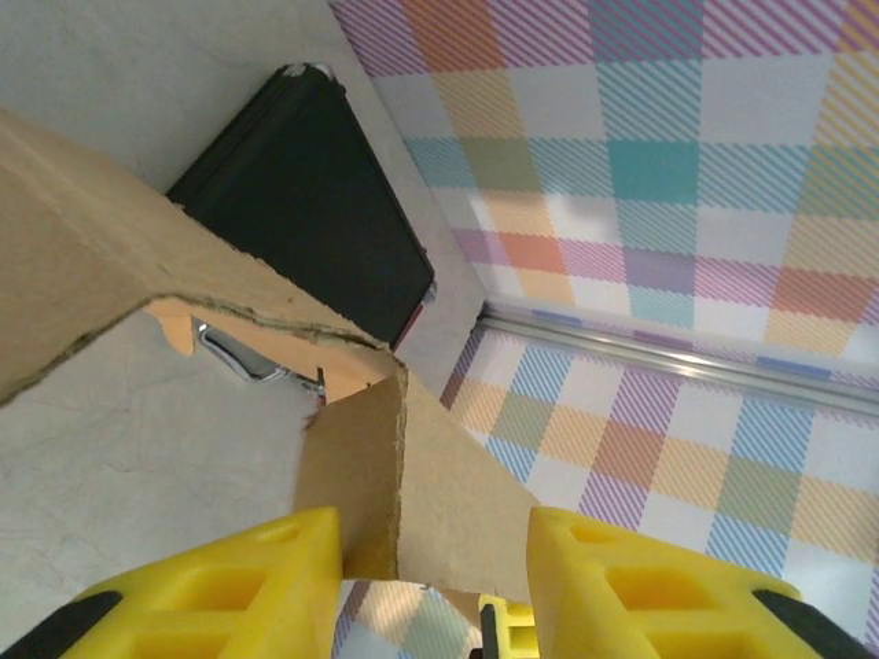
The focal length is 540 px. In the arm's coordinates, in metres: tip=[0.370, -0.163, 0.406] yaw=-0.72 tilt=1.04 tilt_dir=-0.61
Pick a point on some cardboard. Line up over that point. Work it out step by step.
Cardboard: at (377, 470)
Going straight down, the gripper lands at: (397, 519)
Gap right in the image: about 0.001 m
Gap up in the image: about 0.008 m
Image right, in the arm's axes = (cos(yaw), sin(yaw)) = (cos(-0.72), sin(-0.72)) = (0.752, -0.659)
Image up, in the arm's axes = (-sin(yaw), cos(yaw)) = (0.659, 0.752)
Move = gap right * image right + gap up * image up = 0.001 * (0.752, -0.659) + 0.008 * (0.659, 0.752) = (0.006, 0.005) m
New position = tip + move = (0.370, -0.163) + (0.006, 0.005) = (0.376, -0.158) m
Distance to move = sqrt(0.006^2 + 0.005^2) = 0.008 m
Lined up already (within 0.02 m)? 0.008 < 0.02, so yes
